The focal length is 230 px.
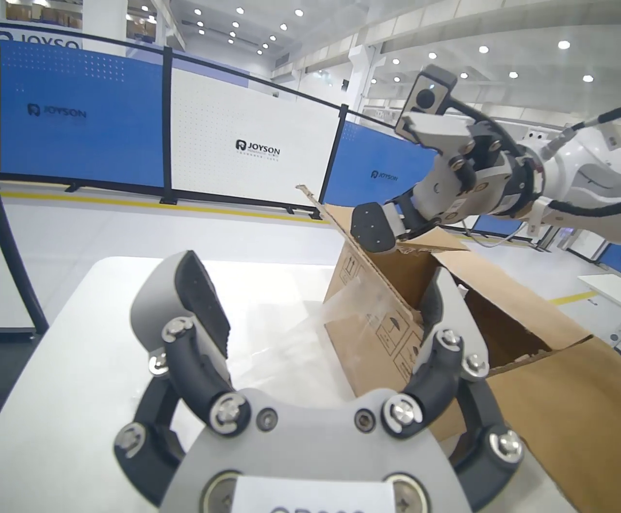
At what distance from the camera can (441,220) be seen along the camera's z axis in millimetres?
215

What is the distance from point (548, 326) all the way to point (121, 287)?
0.638 meters

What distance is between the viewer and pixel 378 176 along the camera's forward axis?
274.7cm

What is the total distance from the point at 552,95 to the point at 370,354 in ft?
26.425

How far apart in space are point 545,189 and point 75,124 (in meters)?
2.560

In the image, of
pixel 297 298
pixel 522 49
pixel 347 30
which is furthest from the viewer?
pixel 347 30

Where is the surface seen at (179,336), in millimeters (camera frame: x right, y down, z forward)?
(-43, 25, 71)

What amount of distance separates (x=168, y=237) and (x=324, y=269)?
5.046ft

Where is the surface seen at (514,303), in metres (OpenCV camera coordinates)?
(0.291, 0.070, 0.329)

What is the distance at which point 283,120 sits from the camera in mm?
2076

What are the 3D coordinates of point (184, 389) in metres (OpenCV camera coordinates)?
(-0.036, 0.037, 0.062)

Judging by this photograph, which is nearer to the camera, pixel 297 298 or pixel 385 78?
pixel 297 298

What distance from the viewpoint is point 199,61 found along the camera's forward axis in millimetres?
1664

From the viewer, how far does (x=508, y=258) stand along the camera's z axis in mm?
3542

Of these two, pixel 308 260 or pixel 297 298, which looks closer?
pixel 297 298

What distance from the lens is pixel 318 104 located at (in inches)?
82.97

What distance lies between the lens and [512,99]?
17.763ft

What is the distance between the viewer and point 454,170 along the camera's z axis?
0.164 meters

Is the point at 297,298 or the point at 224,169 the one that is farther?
the point at 224,169

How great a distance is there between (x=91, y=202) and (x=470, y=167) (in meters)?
2.478

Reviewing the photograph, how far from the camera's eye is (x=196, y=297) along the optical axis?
8.9cm

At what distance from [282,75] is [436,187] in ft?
26.527

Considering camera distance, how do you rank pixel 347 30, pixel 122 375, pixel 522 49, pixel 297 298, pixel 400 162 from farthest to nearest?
pixel 347 30 → pixel 522 49 → pixel 400 162 → pixel 297 298 → pixel 122 375
